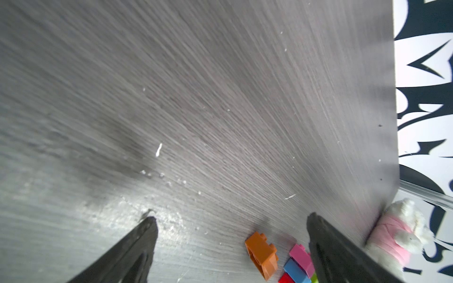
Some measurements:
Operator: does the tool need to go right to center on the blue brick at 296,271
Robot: yes
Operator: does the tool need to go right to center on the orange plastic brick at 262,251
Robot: yes
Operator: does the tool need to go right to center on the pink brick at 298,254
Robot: yes
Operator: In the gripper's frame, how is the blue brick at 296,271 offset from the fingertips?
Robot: 10.6 centimeters right, 20.5 centimeters down and 7.2 centimeters forward
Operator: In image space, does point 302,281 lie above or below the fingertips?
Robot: below
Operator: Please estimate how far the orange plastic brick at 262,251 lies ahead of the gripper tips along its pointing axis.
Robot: ~4.2 centimeters
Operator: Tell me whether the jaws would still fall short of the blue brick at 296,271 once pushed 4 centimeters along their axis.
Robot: yes
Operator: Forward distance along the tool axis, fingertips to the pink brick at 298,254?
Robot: ~8.6 centimeters
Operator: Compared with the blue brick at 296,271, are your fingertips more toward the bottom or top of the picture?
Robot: top
